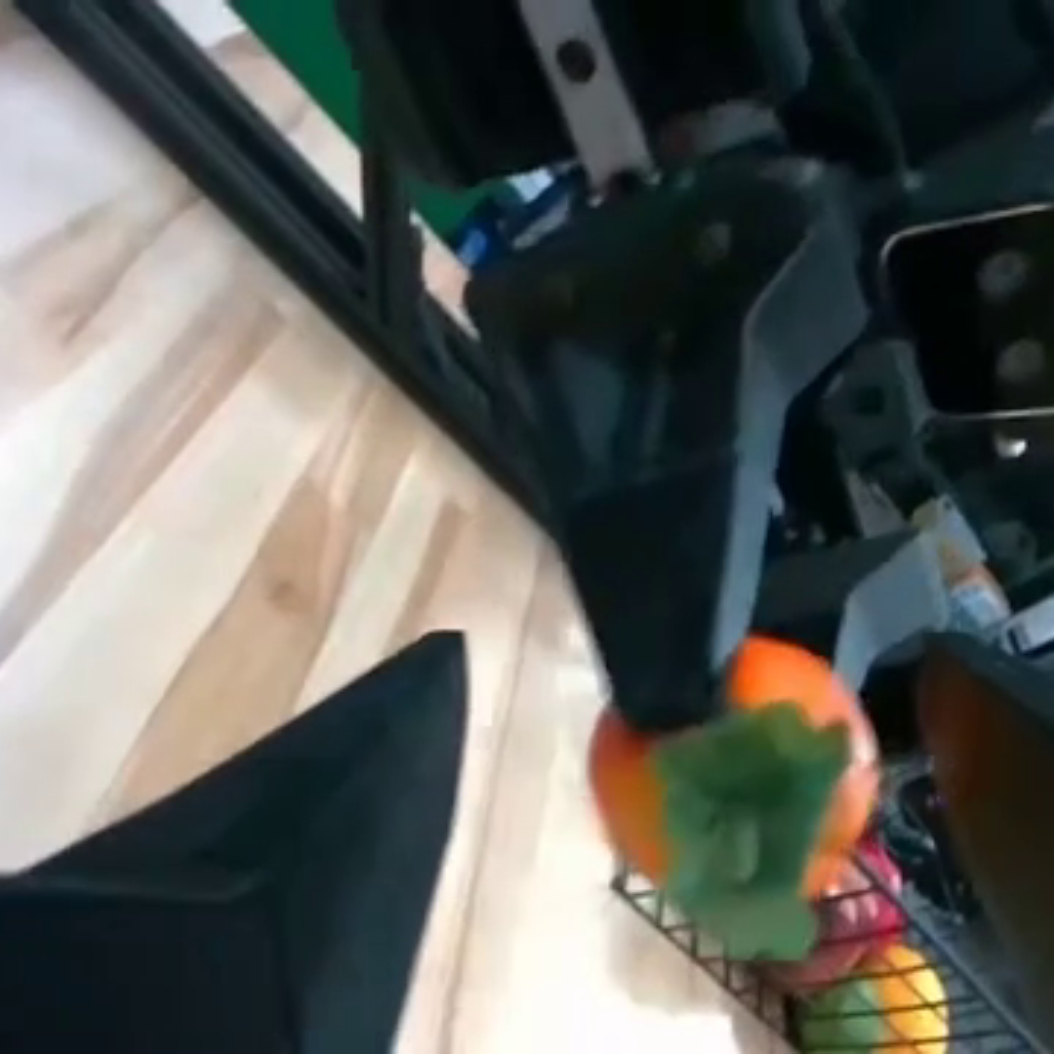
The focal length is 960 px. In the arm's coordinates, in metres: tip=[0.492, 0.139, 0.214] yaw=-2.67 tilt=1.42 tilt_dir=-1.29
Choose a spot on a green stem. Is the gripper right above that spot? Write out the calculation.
Green stem: pixel (742, 806)
Where the gripper would land: (720, 679)
Gap right in the picture ≈ 0.008 m
Gap up in the picture ≈ -0.012 m
Picture right, in the arm's axes = (cos(yaw), sin(yaw)) = (cos(-2.67), sin(-2.67)) = (-0.891, -0.454)
Picture up, in the arm's axes = (-sin(yaw), cos(yaw)) = (0.454, -0.891)
Move = gap right × picture right + gap up × picture up = 0.008 × (-0.891, -0.454) + (-0.012) × (0.454, -0.891) = (-0.013, 0.007) m
Goal = tip + move = (0.492, 0.139) + (-0.013, 0.007) = (0.479, 0.146) m
Length of the move = √((-0.013)² + 0.007²) = 0.015 m
Lined up (within 0.02 m)? 0.015 < 0.02, so yes
